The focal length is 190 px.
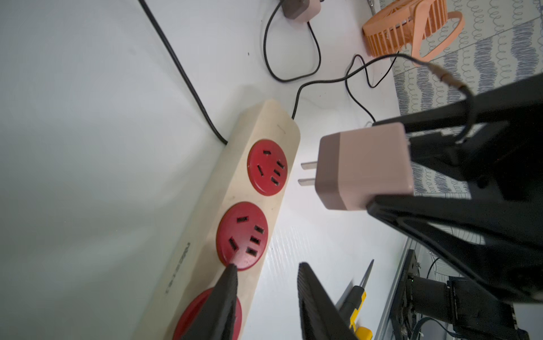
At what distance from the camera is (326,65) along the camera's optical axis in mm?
264

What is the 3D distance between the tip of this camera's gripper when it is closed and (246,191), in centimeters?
4.3

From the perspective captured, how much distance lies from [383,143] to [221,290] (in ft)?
0.357

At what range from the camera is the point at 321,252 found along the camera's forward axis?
0.689ft

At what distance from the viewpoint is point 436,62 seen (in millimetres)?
488

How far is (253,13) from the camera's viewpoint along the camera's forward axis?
0.176m

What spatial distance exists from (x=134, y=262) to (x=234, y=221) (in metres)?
0.054

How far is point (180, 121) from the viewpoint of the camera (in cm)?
12.1

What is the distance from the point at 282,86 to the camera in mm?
194

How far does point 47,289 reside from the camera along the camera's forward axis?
0.256 feet

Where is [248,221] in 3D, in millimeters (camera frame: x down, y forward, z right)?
(30, 109, -11)

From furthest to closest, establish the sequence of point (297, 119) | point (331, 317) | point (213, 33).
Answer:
1. point (297, 119)
2. point (213, 33)
3. point (331, 317)

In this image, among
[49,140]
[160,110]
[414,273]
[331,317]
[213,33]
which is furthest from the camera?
[414,273]

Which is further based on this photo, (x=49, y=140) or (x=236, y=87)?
(x=236, y=87)

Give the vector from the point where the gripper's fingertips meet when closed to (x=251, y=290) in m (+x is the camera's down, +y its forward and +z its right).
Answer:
(0.017, 0.014, -0.010)

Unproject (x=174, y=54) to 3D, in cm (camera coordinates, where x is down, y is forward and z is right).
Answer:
(-6.6, 12.0, -5.9)

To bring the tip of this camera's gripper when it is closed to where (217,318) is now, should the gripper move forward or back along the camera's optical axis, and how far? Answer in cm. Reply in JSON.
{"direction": "back", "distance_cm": 3.2}

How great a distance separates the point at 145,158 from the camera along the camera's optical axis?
0.106 m

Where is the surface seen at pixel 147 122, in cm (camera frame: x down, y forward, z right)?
(-2.3, 10.8, -6.9)

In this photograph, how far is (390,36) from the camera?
35.1 centimetres

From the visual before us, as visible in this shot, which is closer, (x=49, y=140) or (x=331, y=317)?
(x=331, y=317)

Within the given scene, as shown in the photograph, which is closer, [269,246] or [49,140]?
[49,140]

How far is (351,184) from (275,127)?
0.062m

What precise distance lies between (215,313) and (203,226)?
45mm

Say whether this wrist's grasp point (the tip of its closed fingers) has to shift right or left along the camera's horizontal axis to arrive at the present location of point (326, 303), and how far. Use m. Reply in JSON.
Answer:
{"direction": "right", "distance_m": 0.021}

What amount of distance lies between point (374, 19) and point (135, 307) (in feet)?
1.674

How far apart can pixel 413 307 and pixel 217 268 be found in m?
0.456
